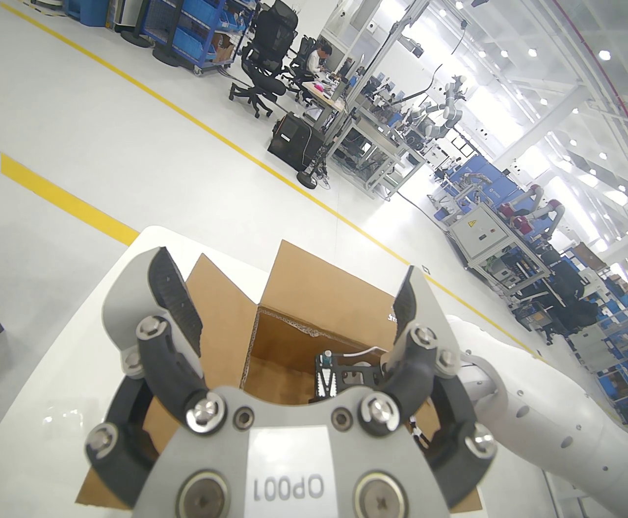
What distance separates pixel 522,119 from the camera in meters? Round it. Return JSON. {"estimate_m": 5.6}
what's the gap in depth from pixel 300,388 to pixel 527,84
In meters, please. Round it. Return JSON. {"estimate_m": 4.8}
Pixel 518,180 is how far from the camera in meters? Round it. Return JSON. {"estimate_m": 5.6}
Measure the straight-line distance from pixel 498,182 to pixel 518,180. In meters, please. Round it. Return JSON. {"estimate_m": 1.4}
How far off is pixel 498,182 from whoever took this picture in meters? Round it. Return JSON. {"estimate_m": 5.0}
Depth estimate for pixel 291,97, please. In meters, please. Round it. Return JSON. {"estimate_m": 4.5}
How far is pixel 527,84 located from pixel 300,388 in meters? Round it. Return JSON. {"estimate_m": 8.7}
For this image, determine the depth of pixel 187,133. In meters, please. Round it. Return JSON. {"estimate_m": 2.1}
